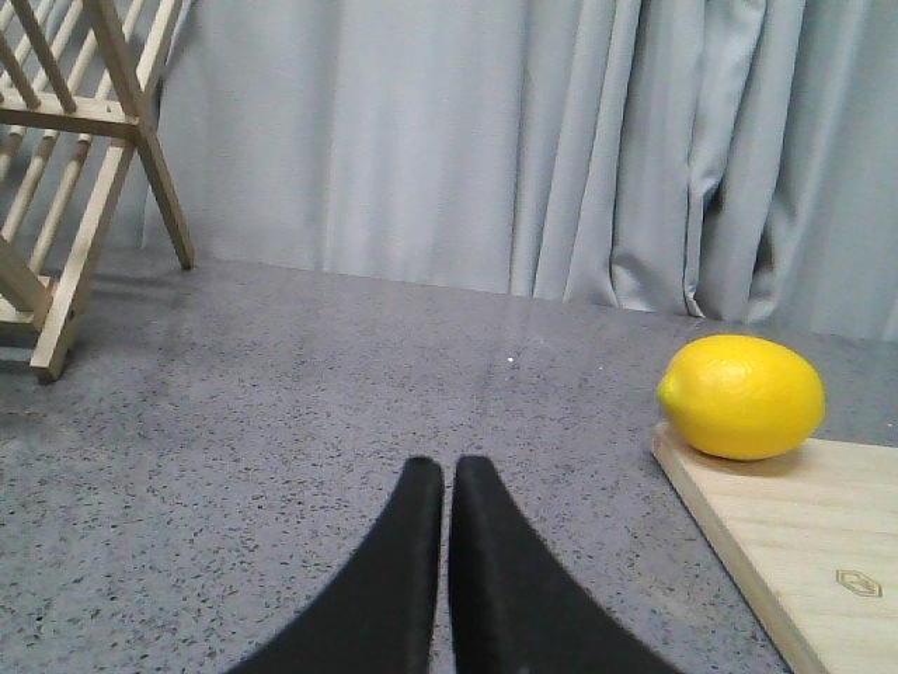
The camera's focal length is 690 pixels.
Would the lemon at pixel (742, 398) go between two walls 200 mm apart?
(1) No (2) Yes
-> 2
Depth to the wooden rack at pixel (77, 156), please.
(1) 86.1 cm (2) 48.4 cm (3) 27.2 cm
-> 2
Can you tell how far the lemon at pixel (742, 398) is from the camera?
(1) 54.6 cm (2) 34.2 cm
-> 2
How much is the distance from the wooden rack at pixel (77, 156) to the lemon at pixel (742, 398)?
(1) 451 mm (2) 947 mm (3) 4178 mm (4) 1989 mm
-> 1
